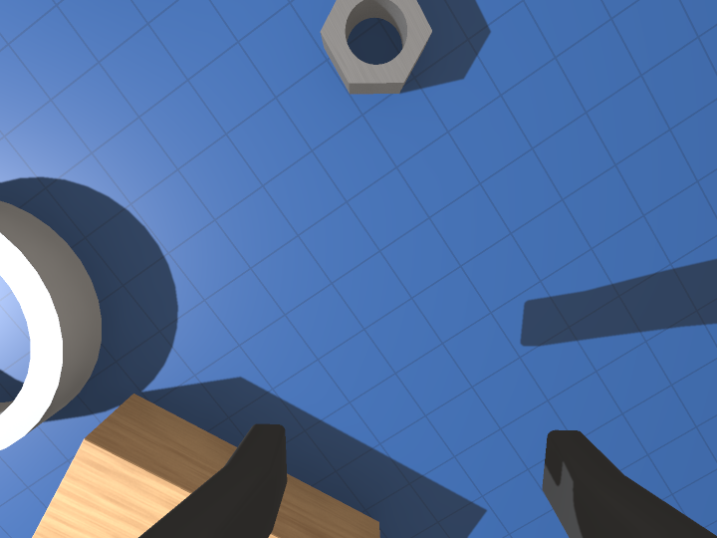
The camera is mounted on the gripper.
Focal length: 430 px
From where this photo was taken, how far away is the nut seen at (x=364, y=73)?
Approximately 145 millimeters.
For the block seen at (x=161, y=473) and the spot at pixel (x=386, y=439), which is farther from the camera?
The spot at pixel (x=386, y=439).
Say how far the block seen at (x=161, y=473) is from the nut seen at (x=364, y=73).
Approximately 156 millimeters.
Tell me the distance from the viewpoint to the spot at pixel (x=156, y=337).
Approximately 179 millimeters.
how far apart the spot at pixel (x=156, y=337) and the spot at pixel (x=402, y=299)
Approximately 103 millimeters.
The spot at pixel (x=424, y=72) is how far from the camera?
Approximately 161 millimeters.
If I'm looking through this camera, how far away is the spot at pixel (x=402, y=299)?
Approximately 176 millimeters.
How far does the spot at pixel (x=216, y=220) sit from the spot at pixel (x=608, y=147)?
Approximately 154 millimeters.
